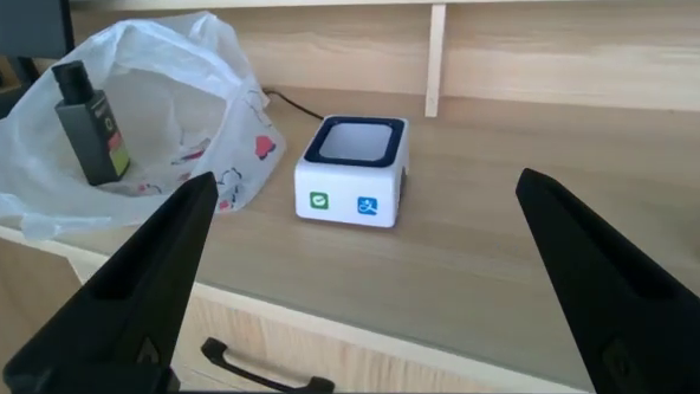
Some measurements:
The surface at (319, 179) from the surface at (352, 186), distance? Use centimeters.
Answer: 3.1
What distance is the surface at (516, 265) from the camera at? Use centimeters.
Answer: 31.1
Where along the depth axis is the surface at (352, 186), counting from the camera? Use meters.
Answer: 0.337
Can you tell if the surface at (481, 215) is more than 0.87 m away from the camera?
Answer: no
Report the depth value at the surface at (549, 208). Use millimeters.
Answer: 99
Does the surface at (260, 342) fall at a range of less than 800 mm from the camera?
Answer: yes
